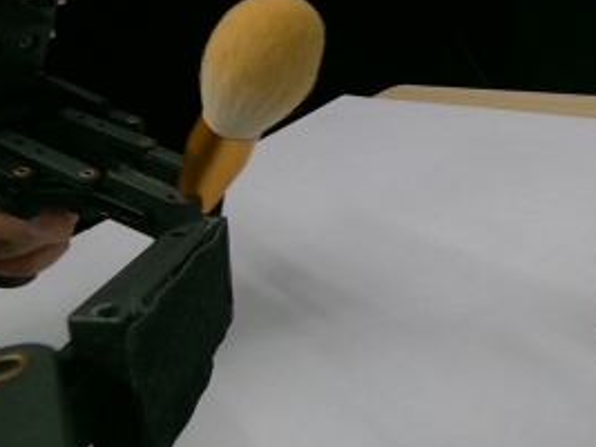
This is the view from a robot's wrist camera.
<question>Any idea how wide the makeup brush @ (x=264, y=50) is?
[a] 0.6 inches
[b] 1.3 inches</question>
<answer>[b]</answer>
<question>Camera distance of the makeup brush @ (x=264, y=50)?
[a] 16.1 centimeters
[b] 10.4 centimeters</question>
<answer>[a]</answer>
